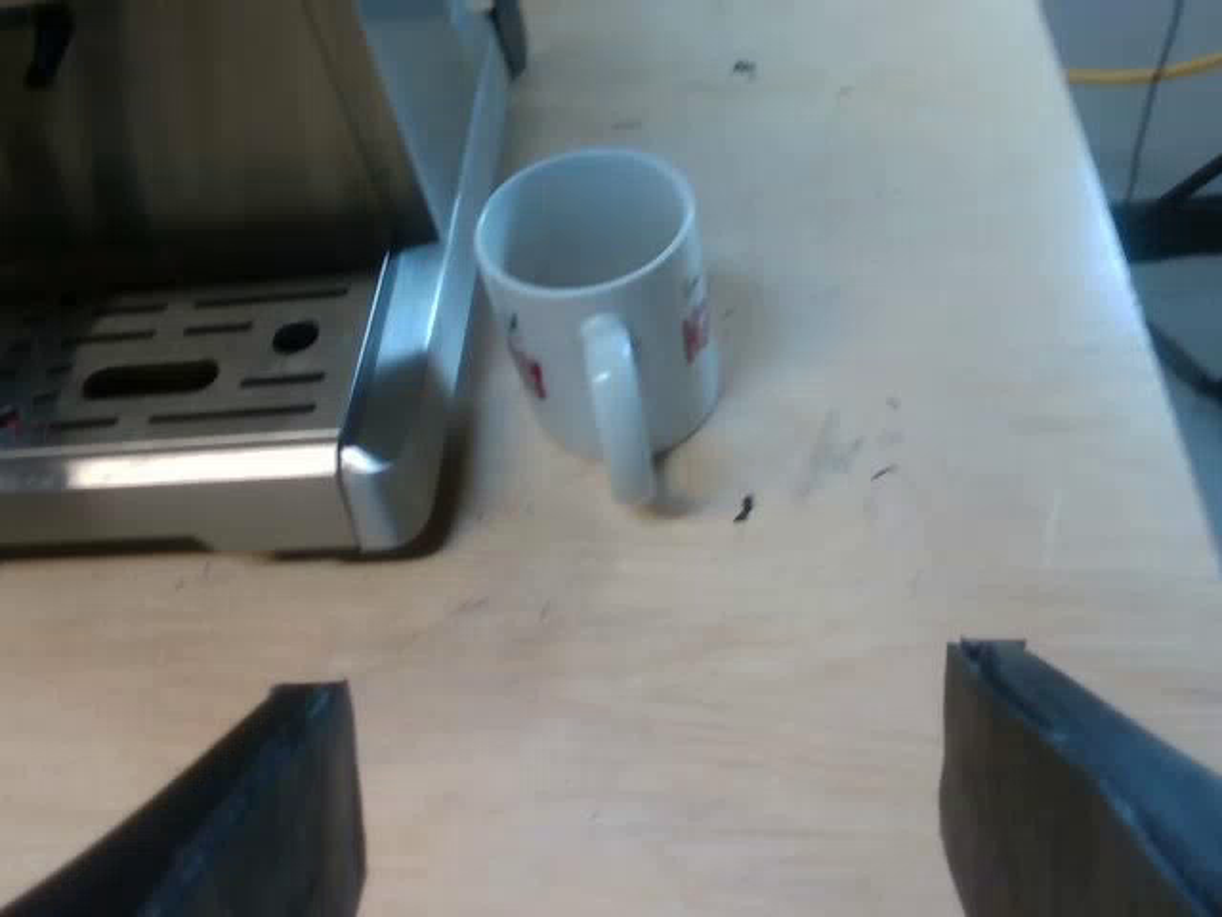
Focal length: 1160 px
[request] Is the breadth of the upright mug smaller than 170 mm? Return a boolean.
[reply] True
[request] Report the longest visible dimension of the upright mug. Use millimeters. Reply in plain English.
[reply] Roughly 138 mm at its longest.
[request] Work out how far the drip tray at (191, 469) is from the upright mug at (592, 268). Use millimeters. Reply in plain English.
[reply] I get 172 mm.
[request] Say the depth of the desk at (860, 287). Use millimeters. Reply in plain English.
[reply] The depth is 513 mm.
